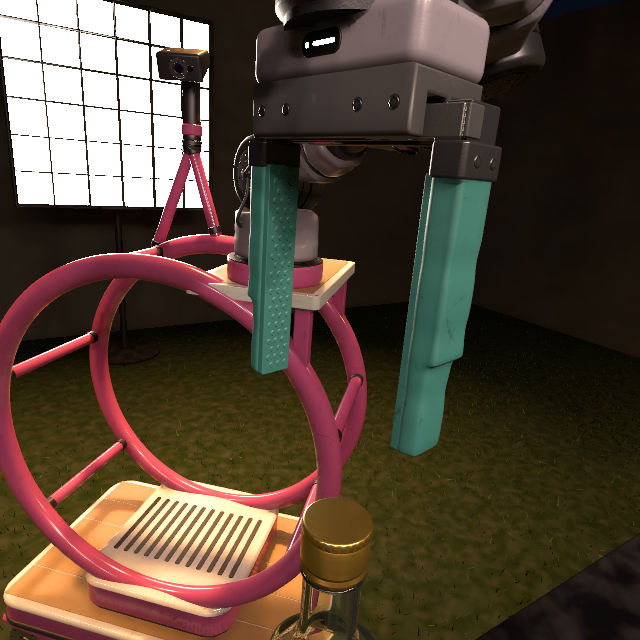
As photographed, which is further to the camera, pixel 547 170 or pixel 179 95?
pixel 547 170

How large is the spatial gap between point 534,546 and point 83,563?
144.0 cm

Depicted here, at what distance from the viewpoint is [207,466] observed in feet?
6.571

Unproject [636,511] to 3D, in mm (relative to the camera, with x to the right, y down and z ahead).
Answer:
(1260, 762, 1911)

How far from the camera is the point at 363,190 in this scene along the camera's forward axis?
4.294 meters

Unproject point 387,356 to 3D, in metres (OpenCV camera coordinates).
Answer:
(0.477, 0.258, 3.393)

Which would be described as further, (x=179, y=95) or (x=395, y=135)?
(x=179, y=95)

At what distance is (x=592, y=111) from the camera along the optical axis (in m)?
3.857

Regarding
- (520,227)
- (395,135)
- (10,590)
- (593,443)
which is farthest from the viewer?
(520,227)

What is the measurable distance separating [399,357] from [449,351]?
3276 millimetres

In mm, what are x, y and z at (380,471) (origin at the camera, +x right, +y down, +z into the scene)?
(259, 648, 2053)

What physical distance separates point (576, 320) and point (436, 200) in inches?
178.73

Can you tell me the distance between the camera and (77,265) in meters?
0.898

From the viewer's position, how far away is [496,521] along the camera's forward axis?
5.895ft

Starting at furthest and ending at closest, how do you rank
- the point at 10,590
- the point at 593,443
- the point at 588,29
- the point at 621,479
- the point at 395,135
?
1. the point at 588,29
2. the point at 593,443
3. the point at 621,479
4. the point at 10,590
5. the point at 395,135

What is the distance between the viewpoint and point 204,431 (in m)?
2.266

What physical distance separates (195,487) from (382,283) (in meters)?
3.541

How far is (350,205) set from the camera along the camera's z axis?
4.267 m

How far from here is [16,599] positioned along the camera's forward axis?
3.714 feet

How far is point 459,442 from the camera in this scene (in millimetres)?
2329

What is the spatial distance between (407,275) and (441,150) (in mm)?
4813

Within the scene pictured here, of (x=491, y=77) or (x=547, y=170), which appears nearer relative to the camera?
(x=491, y=77)

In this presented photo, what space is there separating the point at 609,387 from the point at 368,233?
7.609ft
